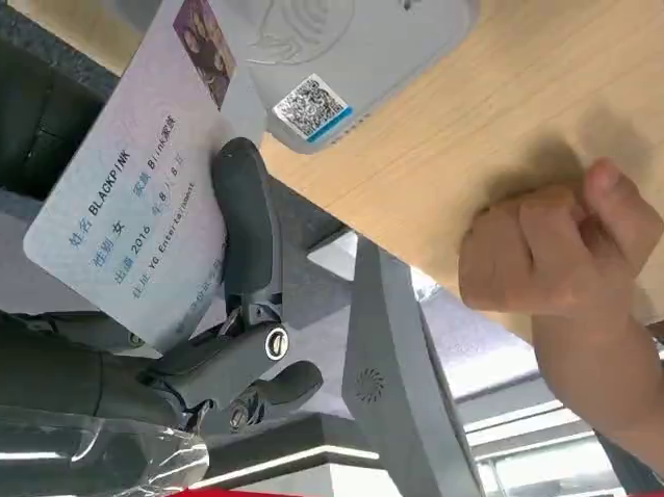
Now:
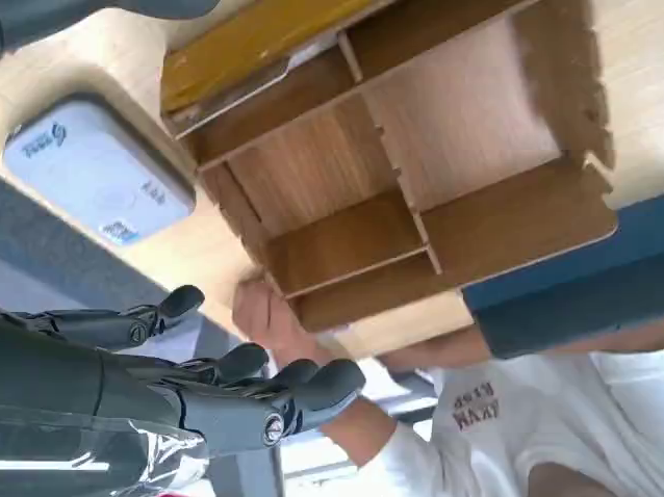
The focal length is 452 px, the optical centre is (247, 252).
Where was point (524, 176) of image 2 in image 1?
out of view
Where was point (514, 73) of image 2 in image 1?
out of view
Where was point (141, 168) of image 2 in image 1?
out of view
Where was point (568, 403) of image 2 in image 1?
out of view
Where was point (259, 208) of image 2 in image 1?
out of view
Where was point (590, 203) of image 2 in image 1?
out of view
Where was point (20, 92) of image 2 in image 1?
out of view
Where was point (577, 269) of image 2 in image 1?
out of view
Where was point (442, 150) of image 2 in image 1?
out of view
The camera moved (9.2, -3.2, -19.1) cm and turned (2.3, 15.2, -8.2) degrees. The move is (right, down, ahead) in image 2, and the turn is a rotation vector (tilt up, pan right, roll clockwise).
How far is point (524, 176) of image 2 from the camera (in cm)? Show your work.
In image 1: out of view, so can't triangulate
Depth ≈ 29.7 cm
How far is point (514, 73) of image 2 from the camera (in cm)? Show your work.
In image 1: out of view, so can't triangulate
Depth ≈ 26.5 cm
